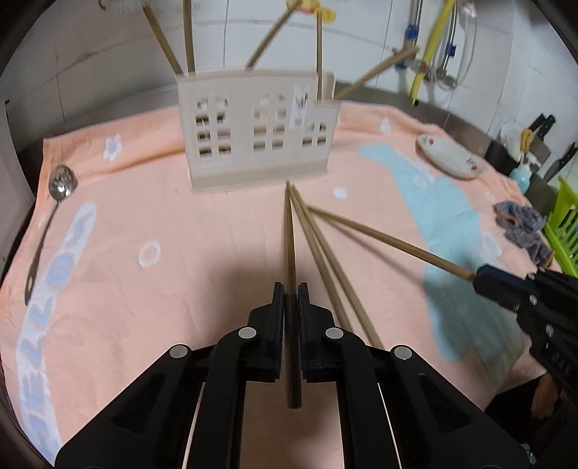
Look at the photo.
### Where along the depth axis is the point at (261, 300), counting from the camera in m? Leave out the unit.
0.169

### I need to know which of the point at (394, 305) and the point at (254, 408) is farther from the camera.
point at (394, 305)

### farther from camera: the point at (289, 114) or the point at (112, 296)?
point at (289, 114)

### Is the point at (396, 225) or the point at (426, 134) the nearer one?
point at (396, 225)

### Distance, the point at (394, 305) to the point at (112, 296) in m? Leave out the unit.
0.254

